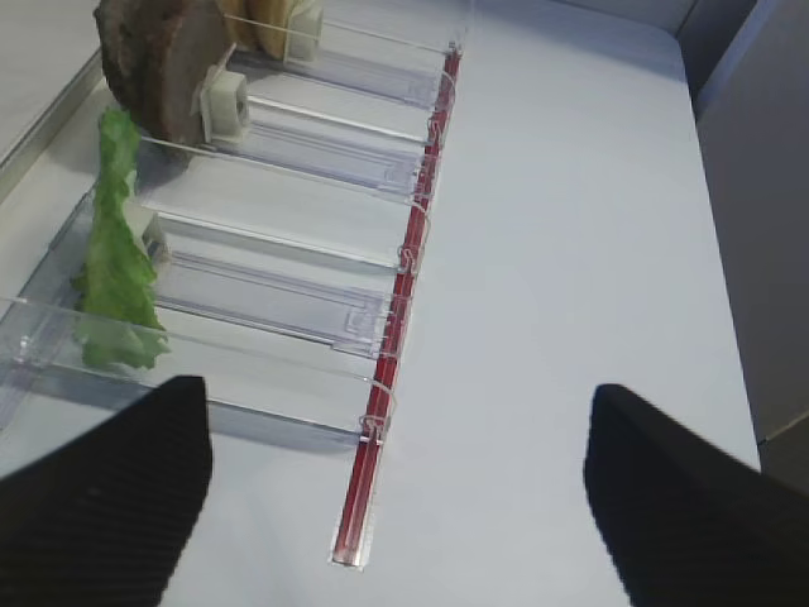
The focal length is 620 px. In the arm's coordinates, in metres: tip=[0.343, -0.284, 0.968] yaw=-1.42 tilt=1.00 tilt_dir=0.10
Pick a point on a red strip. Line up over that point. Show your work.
Red strip: pixel (346, 553)
Spot straight below the gripper: (372, 580)
Gap right in the picture: about -0.012 m
Gap up in the picture: about 0.010 m
Picture right, in the arm's axes = (cos(yaw), sin(yaw)) = (cos(-1.42), sin(-1.42)) = (0.150, -0.989)
Picture up, in the arm's axes = (-sin(yaw), cos(yaw)) = (0.989, 0.150)
Move = gap right * picture right + gap up * picture up = -0.012 * (0.150, -0.989) + 0.010 * (0.989, 0.150) = (0.008, 0.013) m
Target = tip + move = (0.343, -0.284) + (0.008, 0.013) = (0.351, -0.271) m
Length of the move = sqrt(0.008^2 + 0.013^2) = 0.015 m
Already lined up (within 0.02 m)? 0.015 < 0.02, so yes
